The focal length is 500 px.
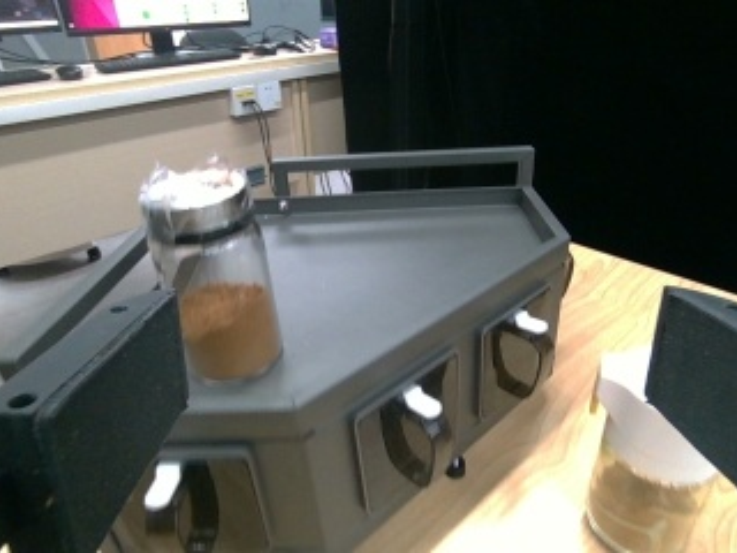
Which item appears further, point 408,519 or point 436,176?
point 436,176

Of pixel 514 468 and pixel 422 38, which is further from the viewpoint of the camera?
pixel 422 38

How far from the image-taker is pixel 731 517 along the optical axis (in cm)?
29.1

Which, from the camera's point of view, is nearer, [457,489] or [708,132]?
[457,489]

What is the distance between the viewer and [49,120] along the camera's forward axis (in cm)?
137.6

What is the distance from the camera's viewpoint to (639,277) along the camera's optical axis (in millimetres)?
551

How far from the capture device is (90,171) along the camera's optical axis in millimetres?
1497

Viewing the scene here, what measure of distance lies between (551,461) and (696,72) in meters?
0.81

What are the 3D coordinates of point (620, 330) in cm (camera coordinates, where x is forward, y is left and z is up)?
(46.7, -23.5, -5.0)

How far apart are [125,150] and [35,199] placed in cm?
29.0

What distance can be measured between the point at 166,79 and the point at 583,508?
5.280ft

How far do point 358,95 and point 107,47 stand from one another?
1054 mm

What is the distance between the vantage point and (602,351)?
0.44 m

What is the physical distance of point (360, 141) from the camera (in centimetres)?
164.7

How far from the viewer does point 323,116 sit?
193.2 cm

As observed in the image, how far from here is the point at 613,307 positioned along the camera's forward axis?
502mm

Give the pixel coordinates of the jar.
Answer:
(219, 286)

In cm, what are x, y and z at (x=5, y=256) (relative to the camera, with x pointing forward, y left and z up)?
(143.9, 106.2, 5.7)
